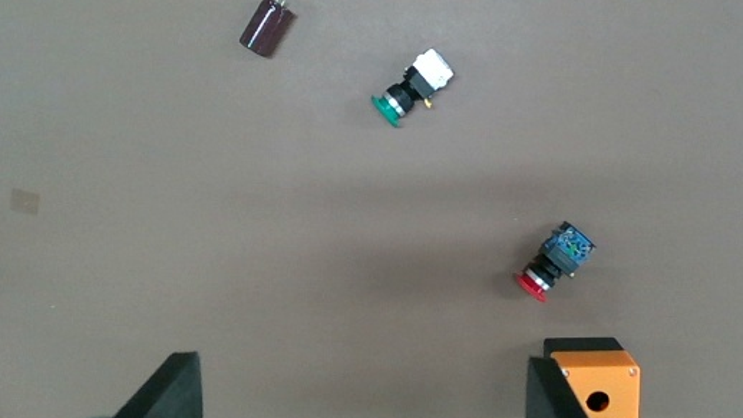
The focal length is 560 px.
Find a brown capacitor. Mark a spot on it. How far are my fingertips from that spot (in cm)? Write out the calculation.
Where the fingertips would meet: at (368, 368), depth ≈ 16.4 cm
Brown capacitor: at (273, 19), depth ≈ 52.0 cm
Ahead = object depth - fingertip depth = 52.0 - 16.4 = 35.6 cm
Right of the fingertips ≈ -11.3 cm
Down from the fingertips ≈ -19.7 cm
Straight-line distance = √(ahead² + right² + down²) = √(35.6² + (-11.3)² + (-19.7)²) = 42.2 cm
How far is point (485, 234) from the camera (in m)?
0.569
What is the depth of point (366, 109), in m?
0.554
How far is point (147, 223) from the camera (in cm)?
57.6
